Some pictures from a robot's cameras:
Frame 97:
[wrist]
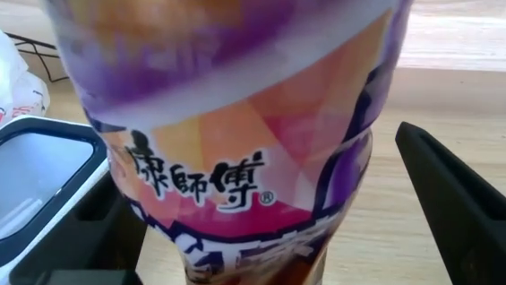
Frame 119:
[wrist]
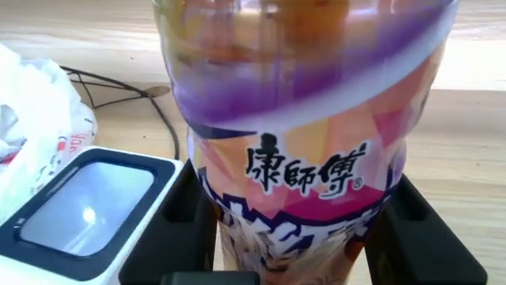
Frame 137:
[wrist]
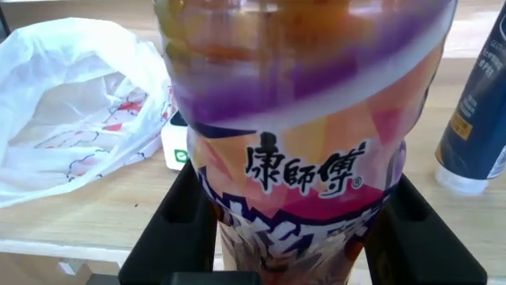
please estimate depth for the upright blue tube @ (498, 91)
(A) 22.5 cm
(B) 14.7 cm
(A) 22.5 cm
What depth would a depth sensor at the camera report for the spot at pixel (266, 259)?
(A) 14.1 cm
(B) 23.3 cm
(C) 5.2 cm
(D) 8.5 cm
(D) 8.5 cm
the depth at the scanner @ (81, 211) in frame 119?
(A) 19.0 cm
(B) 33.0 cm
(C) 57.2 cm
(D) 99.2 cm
(A) 19.0 cm
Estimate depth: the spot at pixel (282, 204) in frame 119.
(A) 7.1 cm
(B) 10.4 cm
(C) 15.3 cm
(A) 7.1 cm
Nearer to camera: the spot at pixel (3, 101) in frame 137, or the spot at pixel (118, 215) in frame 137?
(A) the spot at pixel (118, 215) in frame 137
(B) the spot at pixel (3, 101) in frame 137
(A) the spot at pixel (118, 215) in frame 137
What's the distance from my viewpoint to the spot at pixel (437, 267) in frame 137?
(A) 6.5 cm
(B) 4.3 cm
(A) 6.5 cm
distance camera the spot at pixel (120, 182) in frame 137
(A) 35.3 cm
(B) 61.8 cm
(A) 35.3 cm
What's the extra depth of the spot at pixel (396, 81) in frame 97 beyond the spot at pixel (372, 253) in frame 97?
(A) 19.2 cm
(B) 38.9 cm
(A) 19.2 cm
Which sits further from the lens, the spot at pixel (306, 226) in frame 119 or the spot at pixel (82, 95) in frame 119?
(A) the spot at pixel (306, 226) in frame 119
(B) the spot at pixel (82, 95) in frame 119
(B) the spot at pixel (82, 95) in frame 119
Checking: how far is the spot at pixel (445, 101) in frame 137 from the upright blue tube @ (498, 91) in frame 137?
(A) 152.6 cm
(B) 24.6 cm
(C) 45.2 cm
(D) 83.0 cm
(B) 24.6 cm
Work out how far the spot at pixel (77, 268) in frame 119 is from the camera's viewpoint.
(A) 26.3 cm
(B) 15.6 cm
(B) 15.6 cm
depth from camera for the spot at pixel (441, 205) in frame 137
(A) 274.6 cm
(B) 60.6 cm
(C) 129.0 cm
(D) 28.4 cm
(D) 28.4 cm
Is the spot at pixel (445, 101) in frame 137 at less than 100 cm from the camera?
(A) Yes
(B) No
(A) Yes
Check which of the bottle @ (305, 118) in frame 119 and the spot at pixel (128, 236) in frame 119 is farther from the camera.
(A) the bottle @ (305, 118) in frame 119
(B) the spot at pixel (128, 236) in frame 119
(B) the spot at pixel (128, 236) in frame 119
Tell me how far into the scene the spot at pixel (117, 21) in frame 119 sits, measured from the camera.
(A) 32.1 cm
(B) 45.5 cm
(B) 45.5 cm
